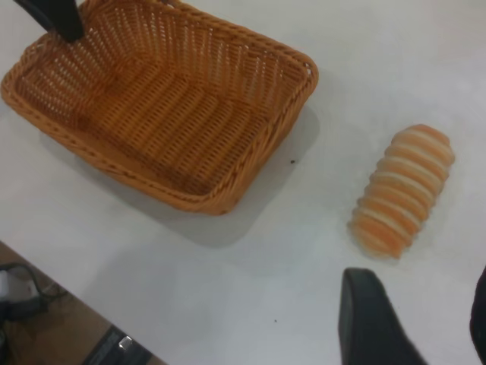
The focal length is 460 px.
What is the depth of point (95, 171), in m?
0.535
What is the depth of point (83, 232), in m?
0.500
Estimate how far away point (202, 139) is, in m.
0.529
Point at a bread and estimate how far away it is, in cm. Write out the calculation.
Location: (402, 190)
Opposite edges: (371, 175), (432, 207)
Size in pixels = sqrt((432 - 371)^2 + (207 - 175)^2) = 69 px
Physical size: about 6.3 cm
Depth = focal length * physical size / size in pixels = 460 * 6.3 / 69 = 42.0 cm
